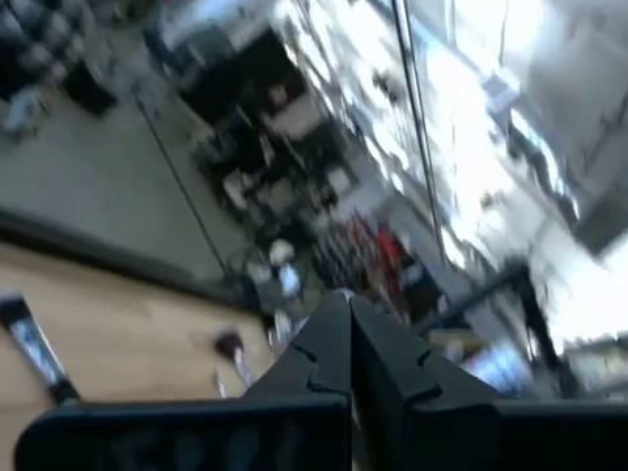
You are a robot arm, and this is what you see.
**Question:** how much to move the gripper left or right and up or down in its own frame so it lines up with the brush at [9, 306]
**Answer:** Left by 7.7 inches, then down by 2.8 inches.

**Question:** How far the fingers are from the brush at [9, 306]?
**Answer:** Approximately 9.6 inches.

